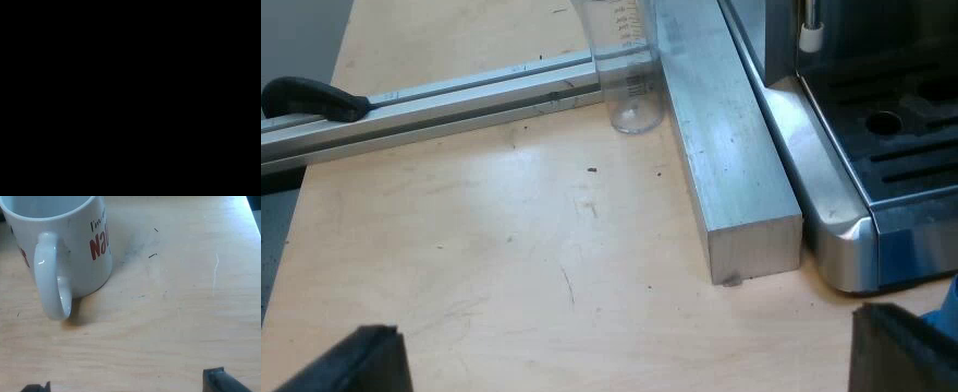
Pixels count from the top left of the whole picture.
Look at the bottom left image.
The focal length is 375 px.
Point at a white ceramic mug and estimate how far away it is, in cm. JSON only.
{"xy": [61, 220], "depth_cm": 27.2}
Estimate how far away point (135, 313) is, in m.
0.332
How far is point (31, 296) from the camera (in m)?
0.354
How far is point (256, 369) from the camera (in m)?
0.291
